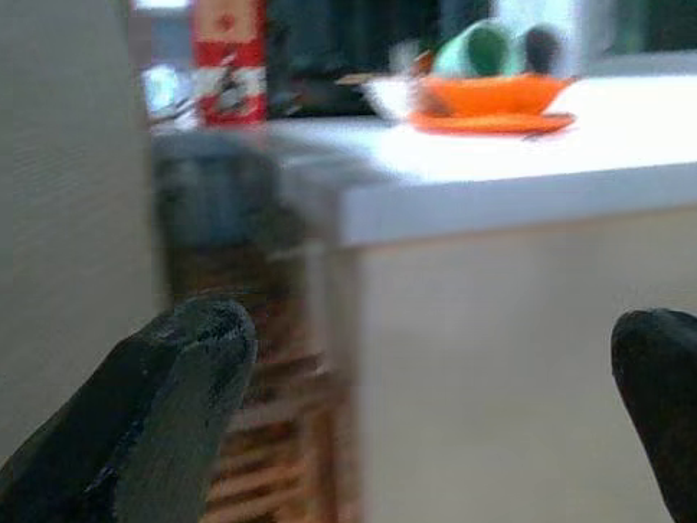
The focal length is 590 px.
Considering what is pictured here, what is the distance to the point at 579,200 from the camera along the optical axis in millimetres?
448

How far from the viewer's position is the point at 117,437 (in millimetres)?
63

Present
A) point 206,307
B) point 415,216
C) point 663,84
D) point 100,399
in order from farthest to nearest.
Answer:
point 663,84 → point 415,216 → point 206,307 → point 100,399

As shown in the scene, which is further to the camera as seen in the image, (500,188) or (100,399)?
(500,188)

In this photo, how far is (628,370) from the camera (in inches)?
3.66

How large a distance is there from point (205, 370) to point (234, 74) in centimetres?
97.1

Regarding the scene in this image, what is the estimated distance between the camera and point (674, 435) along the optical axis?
80mm

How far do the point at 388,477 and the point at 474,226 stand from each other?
23.0cm

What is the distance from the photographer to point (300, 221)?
0.490m

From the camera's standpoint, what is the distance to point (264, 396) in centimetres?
48.7

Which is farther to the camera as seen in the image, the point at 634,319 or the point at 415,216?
the point at 415,216

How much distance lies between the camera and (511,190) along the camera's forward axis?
42.1 cm

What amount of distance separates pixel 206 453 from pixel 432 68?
2.625 feet

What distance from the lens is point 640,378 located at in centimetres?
8.9

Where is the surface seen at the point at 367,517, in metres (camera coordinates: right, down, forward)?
(0.017, 0.216, 0.487)

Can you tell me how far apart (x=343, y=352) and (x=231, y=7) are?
0.703 m

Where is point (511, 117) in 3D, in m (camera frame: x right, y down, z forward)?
(0.218, -0.192, 0.769)

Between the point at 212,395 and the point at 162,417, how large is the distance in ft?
0.055

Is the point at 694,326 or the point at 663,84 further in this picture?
the point at 663,84

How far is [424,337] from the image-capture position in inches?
18.21

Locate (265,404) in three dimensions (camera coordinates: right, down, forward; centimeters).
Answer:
(-6.8, 11.7, 48.4)

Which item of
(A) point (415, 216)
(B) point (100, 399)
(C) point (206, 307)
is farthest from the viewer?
(A) point (415, 216)

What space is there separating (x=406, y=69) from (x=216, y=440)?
82.5 cm
